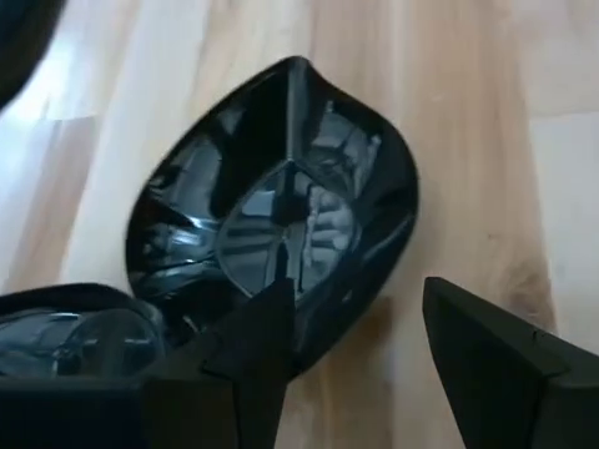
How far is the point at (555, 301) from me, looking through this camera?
Roughly 0.110 m

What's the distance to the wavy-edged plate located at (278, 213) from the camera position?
Roughly 0.134 m

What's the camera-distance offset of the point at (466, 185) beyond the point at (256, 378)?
Roughly 0.062 m

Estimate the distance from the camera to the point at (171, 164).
Roughly 0.148 m

